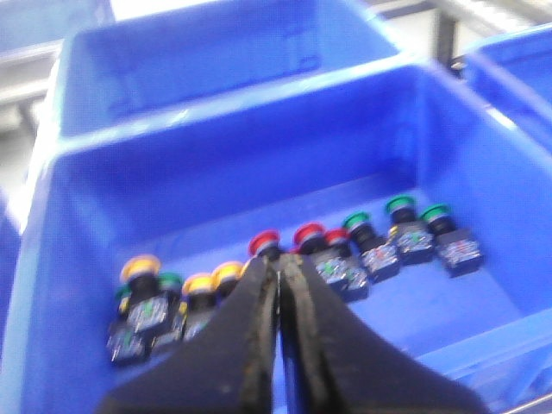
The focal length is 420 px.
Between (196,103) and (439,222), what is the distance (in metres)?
0.480

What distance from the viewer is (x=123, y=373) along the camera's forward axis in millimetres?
412

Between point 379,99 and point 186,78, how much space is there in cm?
38.9

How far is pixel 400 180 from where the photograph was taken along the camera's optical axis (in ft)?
1.845

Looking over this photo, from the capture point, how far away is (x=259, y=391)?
0.251ft

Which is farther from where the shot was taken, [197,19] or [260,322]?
[197,19]

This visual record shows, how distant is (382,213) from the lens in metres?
0.525

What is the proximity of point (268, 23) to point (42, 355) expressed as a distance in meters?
0.607

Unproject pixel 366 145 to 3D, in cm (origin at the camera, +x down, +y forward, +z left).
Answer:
(-5.4, 53.5, -11.4)

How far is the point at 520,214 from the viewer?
0.379 meters

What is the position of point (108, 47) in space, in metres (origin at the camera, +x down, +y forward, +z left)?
(-0.224, 0.682, 0.270)

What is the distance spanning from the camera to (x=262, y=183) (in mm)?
524

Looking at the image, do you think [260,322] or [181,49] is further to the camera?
[181,49]

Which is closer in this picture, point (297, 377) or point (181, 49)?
point (297, 377)

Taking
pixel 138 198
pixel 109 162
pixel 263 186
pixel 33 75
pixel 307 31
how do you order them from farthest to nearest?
pixel 33 75 > pixel 307 31 > pixel 263 186 > pixel 138 198 > pixel 109 162

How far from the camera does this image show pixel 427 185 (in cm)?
52.3

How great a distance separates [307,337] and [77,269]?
0.370 meters

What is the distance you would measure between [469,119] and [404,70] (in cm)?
9.9

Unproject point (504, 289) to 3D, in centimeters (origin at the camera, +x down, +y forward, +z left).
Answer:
(10.2, 42.7, -22.7)

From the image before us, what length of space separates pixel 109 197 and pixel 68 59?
0.810ft

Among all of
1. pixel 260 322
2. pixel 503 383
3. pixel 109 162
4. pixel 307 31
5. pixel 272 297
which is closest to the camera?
pixel 260 322

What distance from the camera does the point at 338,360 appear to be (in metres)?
0.070

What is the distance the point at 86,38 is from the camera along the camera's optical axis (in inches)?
26.23
